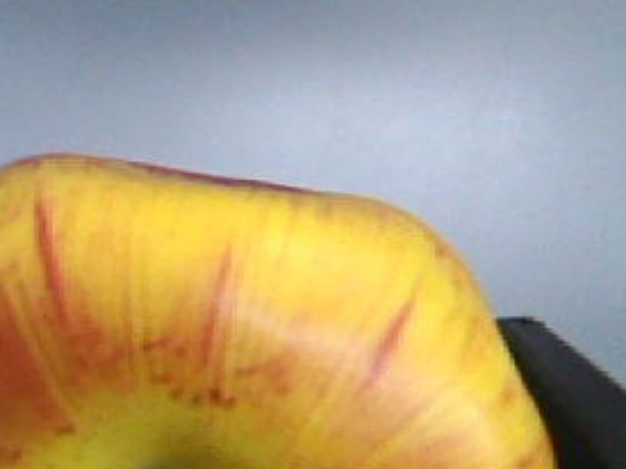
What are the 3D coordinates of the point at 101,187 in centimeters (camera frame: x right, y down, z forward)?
(-2.0, -0.4, 10.3)

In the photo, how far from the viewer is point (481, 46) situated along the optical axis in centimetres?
104.0

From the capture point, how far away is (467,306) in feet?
0.347

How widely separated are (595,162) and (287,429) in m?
0.990

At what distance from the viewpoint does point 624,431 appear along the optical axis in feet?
0.322

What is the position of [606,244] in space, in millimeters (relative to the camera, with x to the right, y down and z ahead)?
(259, 7, 1054)

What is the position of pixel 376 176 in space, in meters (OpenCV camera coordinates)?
(0.057, -0.053, 1.029)

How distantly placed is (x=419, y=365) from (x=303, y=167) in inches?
36.36

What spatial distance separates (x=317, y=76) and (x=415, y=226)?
3.035ft

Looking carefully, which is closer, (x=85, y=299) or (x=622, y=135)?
(x=85, y=299)

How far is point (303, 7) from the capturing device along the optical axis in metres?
1.021

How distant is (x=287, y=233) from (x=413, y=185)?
93.7 centimetres

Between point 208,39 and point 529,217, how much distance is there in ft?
1.083

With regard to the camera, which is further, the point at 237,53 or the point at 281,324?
the point at 237,53

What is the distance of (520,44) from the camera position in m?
1.044

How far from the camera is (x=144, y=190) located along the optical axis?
0.340ft

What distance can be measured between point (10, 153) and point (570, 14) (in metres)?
0.522

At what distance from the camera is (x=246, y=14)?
3.330ft

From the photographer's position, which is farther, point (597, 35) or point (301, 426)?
point (597, 35)

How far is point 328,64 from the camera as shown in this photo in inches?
40.31

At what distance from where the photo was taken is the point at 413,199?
103.3 centimetres
